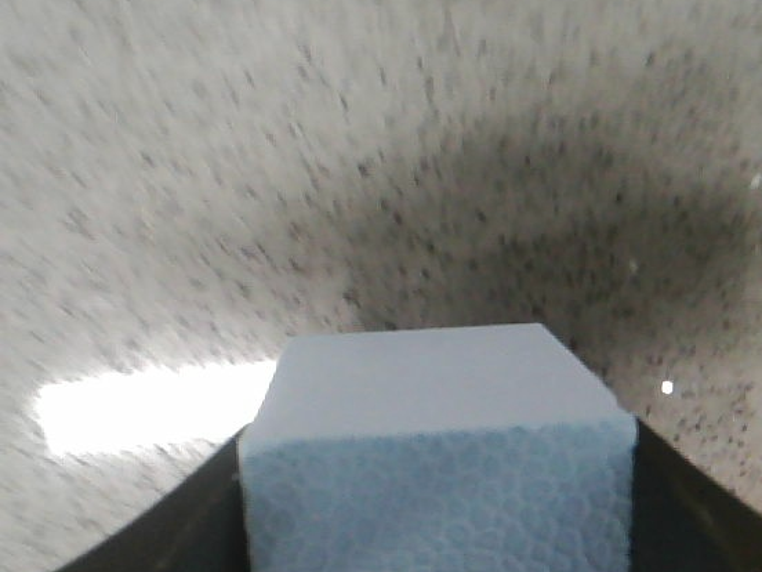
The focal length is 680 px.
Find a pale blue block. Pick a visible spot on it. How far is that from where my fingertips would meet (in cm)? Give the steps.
Where the fingertips would meet: pixel (454, 470), depth ~ 11.7 cm
Pale blue block: pixel (436, 475), depth ~ 9.9 cm
Forward = object depth - fingertip depth = 9.9 - 11.7 = -1.8 cm
Right of the fingertips ~ -0.3 cm
Down from the fingertips ~ -0.4 cm
Straight-line distance = sqrt(forward**2 + right**2 + down**2) = sqrt((-1.8)**2 + (-0.3)**2 + (-0.4)**2) = 1.9 cm
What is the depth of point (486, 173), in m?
0.18
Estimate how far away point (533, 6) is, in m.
0.18
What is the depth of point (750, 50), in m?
0.18
